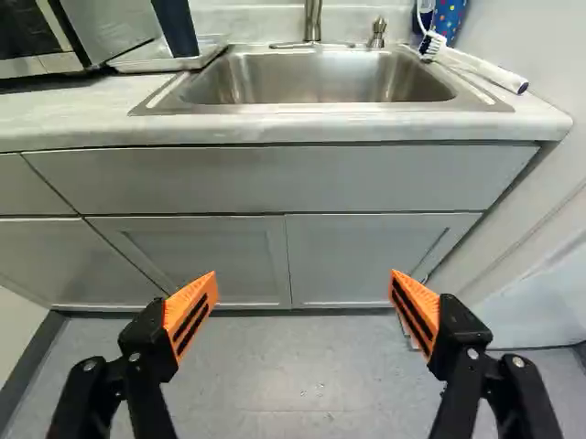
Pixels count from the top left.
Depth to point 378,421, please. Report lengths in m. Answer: 0.727 meters
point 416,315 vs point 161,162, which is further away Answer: point 161,162
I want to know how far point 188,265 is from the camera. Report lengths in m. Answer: 0.656 meters
